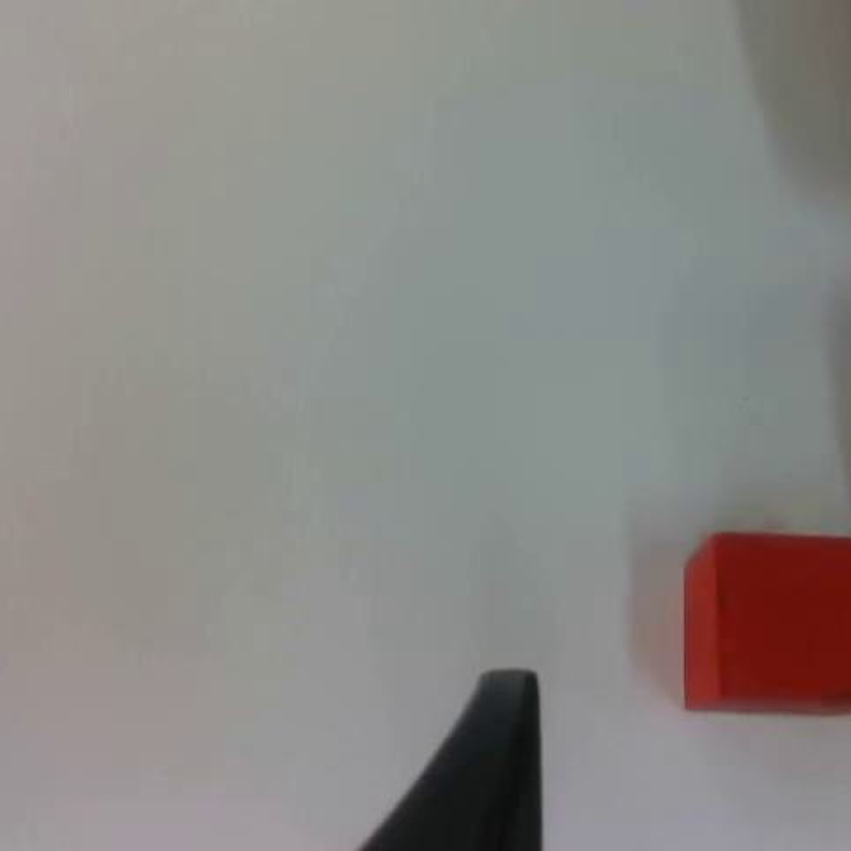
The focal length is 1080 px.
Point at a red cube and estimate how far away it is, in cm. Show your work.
Pixel: (780, 607)
Opposite edges: (785, 536), (785, 710)
Size in the image = 710 − 536 = 174 px
Real size ≈ 4.9 cm
Distance from the camera = focal length × real size ÷ size in the image = 1080 × 4.9 ÷ 174 = 30.4 cm
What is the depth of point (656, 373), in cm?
38.6
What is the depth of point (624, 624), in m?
0.356
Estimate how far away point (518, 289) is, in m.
0.392
